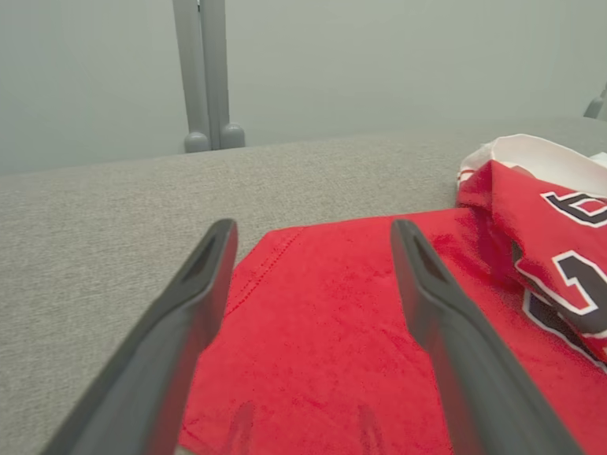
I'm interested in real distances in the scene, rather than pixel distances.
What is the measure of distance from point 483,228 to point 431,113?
2.074ft

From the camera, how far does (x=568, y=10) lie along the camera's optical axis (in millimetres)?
755

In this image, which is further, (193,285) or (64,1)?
(64,1)

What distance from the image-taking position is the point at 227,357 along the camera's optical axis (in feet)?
0.56

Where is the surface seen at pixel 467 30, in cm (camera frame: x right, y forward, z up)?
(31.0, 70.2, 37.5)

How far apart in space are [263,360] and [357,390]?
0.04m

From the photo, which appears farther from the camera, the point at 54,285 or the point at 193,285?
the point at 54,285

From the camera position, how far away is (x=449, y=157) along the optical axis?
365 millimetres

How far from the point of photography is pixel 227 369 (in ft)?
0.54

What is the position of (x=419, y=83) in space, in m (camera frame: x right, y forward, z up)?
(0.227, 0.738, 0.285)

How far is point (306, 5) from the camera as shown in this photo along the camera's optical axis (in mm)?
578

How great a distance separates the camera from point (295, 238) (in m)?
0.22

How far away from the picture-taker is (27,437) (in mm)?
145

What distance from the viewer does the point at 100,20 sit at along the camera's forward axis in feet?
1.59

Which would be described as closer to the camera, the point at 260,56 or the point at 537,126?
the point at 537,126

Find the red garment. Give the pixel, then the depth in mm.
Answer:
(334, 332), 182 mm

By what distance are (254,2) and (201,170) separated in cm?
37.3

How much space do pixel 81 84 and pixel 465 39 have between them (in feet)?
2.21
